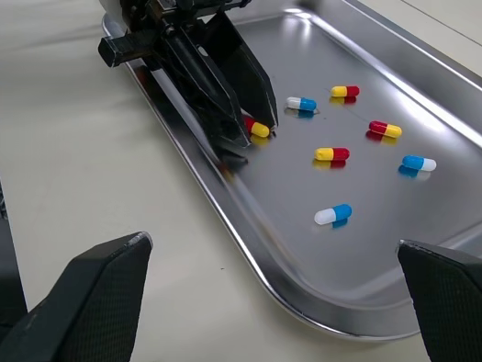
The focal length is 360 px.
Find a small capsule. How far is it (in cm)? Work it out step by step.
Pixel: (338, 213)
Opposite edges: (314, 219), (351, 210)
Apparent span = sqrt((351 - 314)^2 + (219 - 210)^2) = 38 px
Actual span ≈ 2.0 cm
Distance from the camera = focal length * actual span / apparent span = 360 * 2.0 / 38 = 18.9 cm
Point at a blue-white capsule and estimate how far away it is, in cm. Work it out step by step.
Pixel: (416, 163)
Opposite edges: (403, 160), (436, 166)
Apparent span = sqrt((436 - 403)^2 + (166 - 160)^2) = 34 px
Actual span ≈ 2.0 cm
Distance from the camera = focal length * actual span / apparent span = 360 * 2.0 / 34 = 21.2 cm
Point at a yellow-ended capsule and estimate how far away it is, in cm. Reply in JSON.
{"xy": [341, 91], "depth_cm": 24.8}
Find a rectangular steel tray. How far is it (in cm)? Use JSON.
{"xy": [336, 277], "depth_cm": 16.4}
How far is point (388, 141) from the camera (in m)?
0.229
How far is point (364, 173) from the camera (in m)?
0.209
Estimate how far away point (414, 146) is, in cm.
22.7
